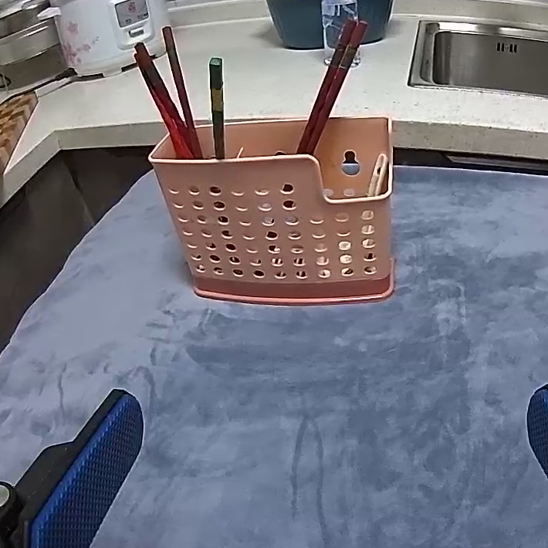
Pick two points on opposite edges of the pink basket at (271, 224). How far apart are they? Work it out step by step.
True size ≈ 15.7 cm
Opposite edges: (270, 121), (275, 303)
Size in pixels = sqrt((275 - 270)^2 + (303 - 121)^2) = 182 px
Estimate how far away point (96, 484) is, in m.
0.079
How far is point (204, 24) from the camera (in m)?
1.074
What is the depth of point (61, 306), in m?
0.429
